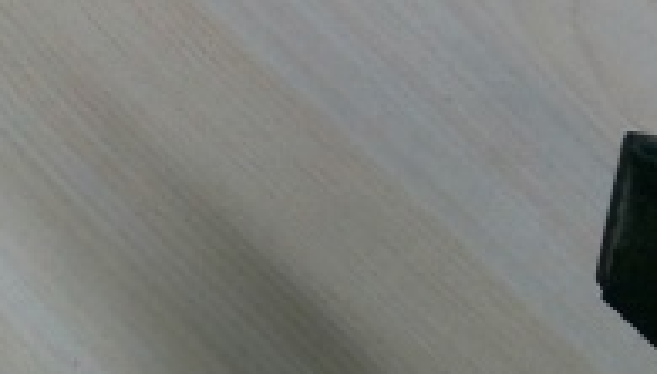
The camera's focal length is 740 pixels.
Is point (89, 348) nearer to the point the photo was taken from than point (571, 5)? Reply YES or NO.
YES
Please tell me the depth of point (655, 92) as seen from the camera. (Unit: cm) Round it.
Close to 18 cm.
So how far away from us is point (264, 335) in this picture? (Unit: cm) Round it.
16 cm, roughly.
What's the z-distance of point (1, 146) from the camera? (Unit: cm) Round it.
Estimated at 15 cm.
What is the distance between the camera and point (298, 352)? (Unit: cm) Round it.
Depth: 16 cm.
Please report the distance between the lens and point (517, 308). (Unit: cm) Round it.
About 17 cm from the camera.
